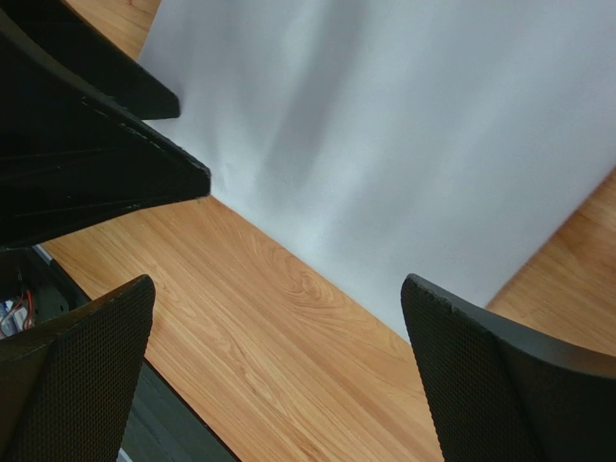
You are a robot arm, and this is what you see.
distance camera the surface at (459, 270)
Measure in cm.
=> The depth is 19.7 cm.
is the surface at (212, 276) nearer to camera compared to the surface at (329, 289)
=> No
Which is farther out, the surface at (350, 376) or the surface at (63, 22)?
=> The surface at (350, 376) is more distant.
